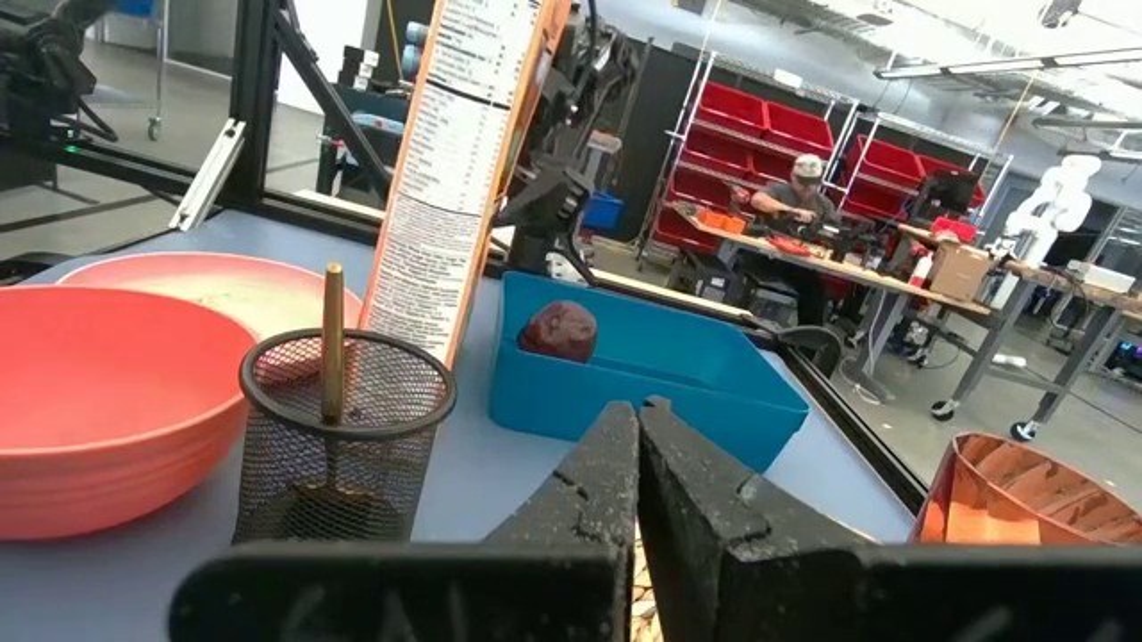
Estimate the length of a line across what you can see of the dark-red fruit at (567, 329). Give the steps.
Real size ≈ 6.4 cm
Opposite edges: (528, 321), (596, 336)
Size in pixels = √((596 − 528)² + (336 − 321)²) = 70 px
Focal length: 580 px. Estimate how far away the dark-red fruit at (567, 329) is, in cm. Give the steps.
Distance from the camera = focal length × real size ÷ size in pixels = 580 × 6.4 ÷ 70 = 53.0 cm
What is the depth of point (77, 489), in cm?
22.8
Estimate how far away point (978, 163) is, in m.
4.642
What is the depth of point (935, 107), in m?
4.684
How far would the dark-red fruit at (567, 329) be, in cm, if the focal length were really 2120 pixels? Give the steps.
Distance from the camera = focal length × real size ÷ size in pixels = 2120 × 6.4 ÷ 70 = 193.8 cm
